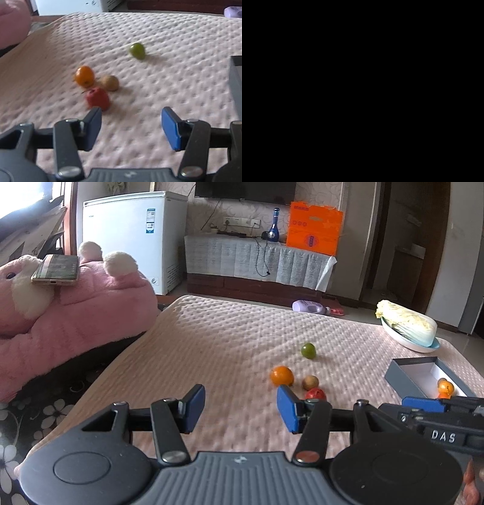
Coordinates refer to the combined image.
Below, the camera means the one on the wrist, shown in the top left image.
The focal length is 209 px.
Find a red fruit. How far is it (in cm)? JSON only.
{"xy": [97, 98], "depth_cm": 25.8}
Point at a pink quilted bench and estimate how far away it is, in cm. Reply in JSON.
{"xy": [156, 33], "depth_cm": 43.4}
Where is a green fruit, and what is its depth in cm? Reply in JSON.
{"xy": [137, 51], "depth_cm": 35.4}
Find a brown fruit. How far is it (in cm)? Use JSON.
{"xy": [109, 82], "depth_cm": 29.1}
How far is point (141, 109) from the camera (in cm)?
26.0
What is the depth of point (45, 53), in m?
0.42
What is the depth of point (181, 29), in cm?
43.8
